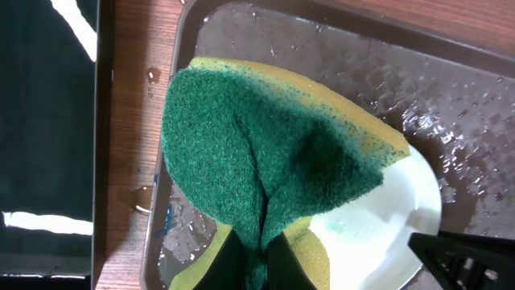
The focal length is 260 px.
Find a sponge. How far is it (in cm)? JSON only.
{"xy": [279, 151], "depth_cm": 8.8}
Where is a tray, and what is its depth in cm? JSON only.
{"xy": [431, 83], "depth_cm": 23.2}
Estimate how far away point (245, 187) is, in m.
0.086
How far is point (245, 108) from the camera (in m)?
0.091
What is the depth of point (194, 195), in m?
0.092
